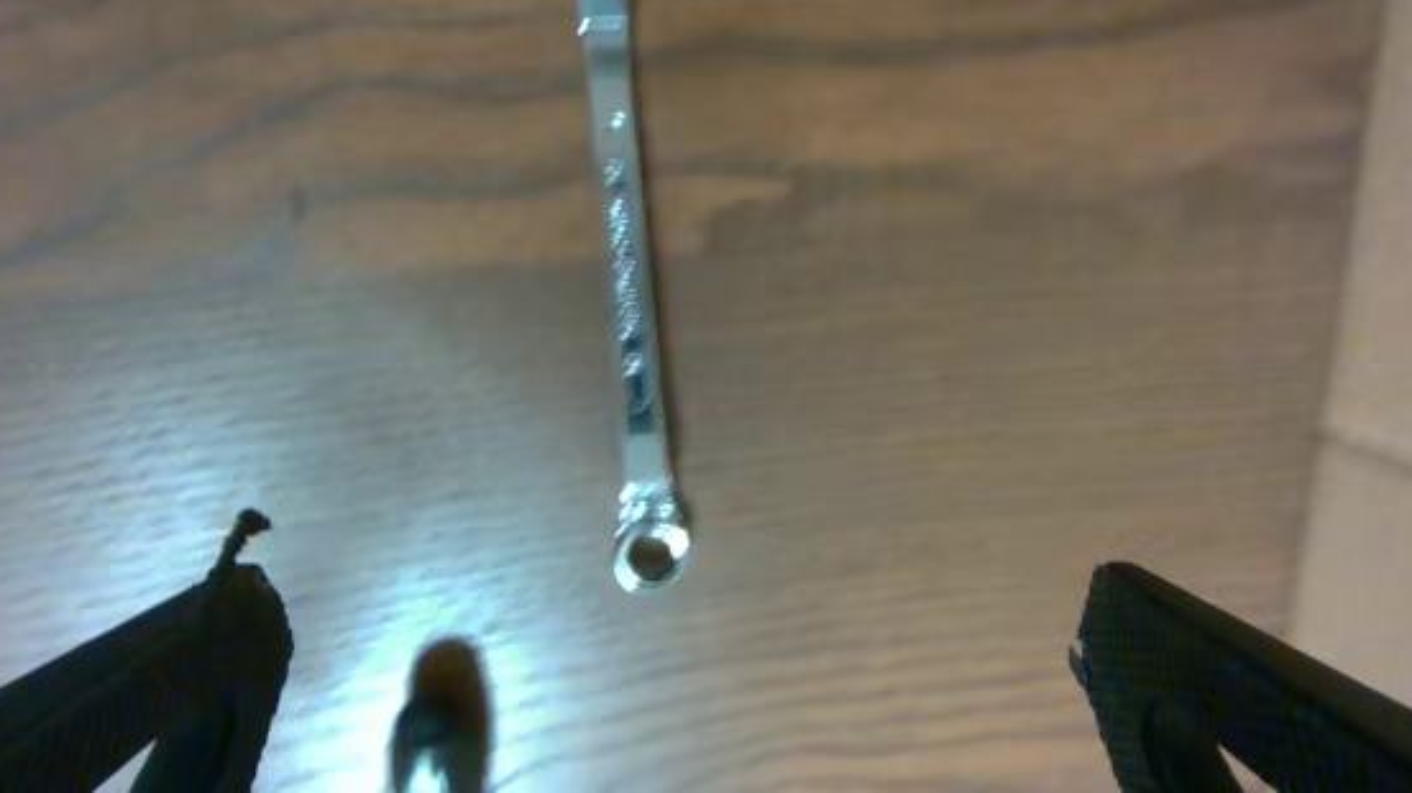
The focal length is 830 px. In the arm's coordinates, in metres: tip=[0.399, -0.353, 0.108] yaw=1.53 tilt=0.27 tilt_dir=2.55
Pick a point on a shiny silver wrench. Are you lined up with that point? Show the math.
Shiny silver wrench: at (651, 528)
Going straight down, the gripper lands at: (611, 378)
Gap right in the image ≈ 0.009 m
Gap up in the image ≈ -0.038 m
Image right, in the arm's axes = (cos(yaw), sin(yaw)) = (cos(1.53), sin(1.53)) = (0.041, 0.999)
Image up, in the arm's axes = (-sin(yaw), cos(yaw)) = (-0.999, 0.041)
Move = gap right * image right + gap up * image up = 0.009 * (0.041, 0.999) + (-0.038) * (-0.999, 0.041) = (0.038, 0.007) m
New position = tip + move = (0.399, -0.353) + (0.038, 0.007) = (0.437, -0.346) m
Length of the move = sqrt(0.038^2 + 0.007^2) = 0.039 m
Lined up (within 0.02 m)? 0.039 >= 0.02, so no
